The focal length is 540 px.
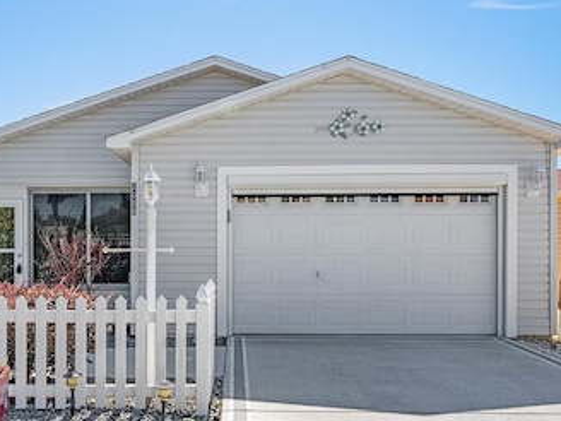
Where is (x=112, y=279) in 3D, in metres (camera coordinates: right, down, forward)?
(-3.07, 1.26, 9.40)

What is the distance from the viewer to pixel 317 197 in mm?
8672

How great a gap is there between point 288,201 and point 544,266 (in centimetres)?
405

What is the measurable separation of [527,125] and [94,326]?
692cm

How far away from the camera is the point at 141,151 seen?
8.28 metres

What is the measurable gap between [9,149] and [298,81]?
17.6ft

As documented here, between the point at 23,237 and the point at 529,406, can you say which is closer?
the point at 529,406

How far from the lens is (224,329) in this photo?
810cm

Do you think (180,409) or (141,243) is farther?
(141,243)

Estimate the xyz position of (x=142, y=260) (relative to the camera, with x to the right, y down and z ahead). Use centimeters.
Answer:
(-220, 80, 828)

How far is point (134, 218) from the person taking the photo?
8378mm

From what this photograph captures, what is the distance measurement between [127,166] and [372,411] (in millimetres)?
6524

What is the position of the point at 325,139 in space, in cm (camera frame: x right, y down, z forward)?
(67, -108, 850)

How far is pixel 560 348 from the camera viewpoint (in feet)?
26.0

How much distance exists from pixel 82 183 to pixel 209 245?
2980 mm

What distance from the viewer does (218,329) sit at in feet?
26.5

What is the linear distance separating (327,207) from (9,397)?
219 inches

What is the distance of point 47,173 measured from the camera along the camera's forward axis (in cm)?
947

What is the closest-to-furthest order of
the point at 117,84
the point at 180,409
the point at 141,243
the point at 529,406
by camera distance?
the point at 180,409, the point at 529,406, the point at 141,243, the point at 117,84

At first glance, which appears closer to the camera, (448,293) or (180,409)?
(180,409)

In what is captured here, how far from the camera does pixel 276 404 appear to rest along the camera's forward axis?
16.2 ft

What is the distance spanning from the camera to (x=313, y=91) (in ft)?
28.0

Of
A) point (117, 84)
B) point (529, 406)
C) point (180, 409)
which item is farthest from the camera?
point (117, 84)
